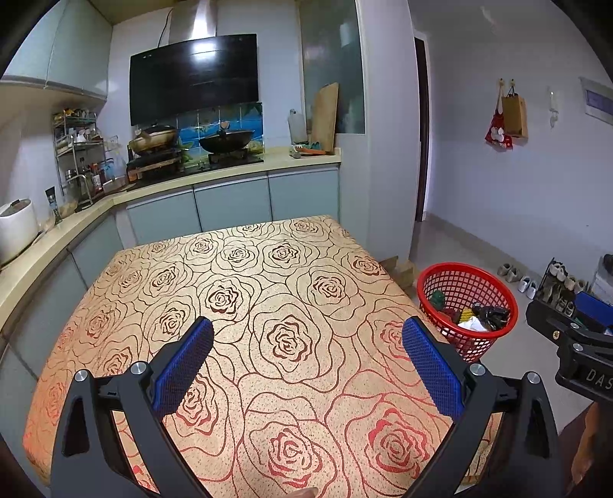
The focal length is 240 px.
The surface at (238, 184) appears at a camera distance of 41 in.
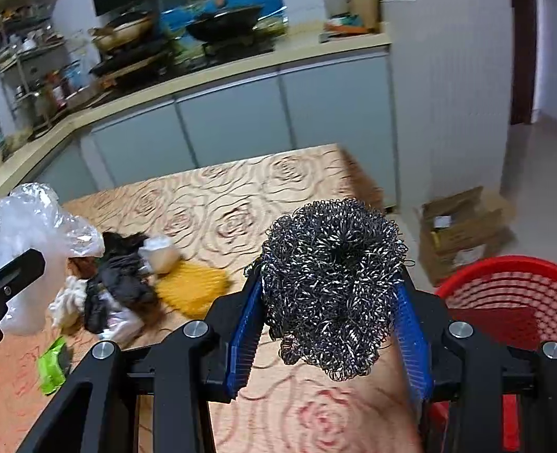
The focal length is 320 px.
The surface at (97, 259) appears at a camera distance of 14 in.
